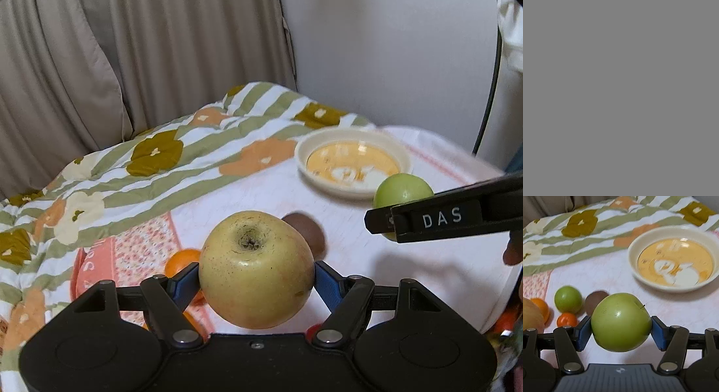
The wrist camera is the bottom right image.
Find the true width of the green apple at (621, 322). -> About 47 millimeters.
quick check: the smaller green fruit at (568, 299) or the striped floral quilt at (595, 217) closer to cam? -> Pretty sure it's the smaller green fruit.
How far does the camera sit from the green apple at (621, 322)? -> About 114 millimeters.
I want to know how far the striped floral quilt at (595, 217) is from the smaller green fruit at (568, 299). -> About 742 millimeters.
